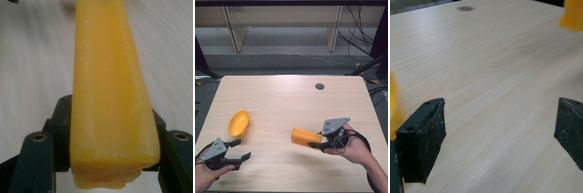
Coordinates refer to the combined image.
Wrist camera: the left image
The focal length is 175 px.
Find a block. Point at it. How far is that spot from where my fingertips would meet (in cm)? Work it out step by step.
Where the fingertips would meet: pixel (97, 110), depth ≈ 11.2 cm
Block: pixel (108, 92), depth ≈ 7.5 cm
Forward = object depth − fingertip depth = 7.5 − 11.2 = -3.7 cm
Right of the fingertips ≈ 0.2 cm
Down from the fingertips ≈ -1.0 cm
Straight-line distance = √(forward² + right² + down²) = √((-3.7)² + 0.2² + (-1.0)²) = 3.8 cm
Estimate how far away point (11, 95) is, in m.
0.237
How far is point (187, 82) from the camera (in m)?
0.256
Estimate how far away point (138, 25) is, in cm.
32.5
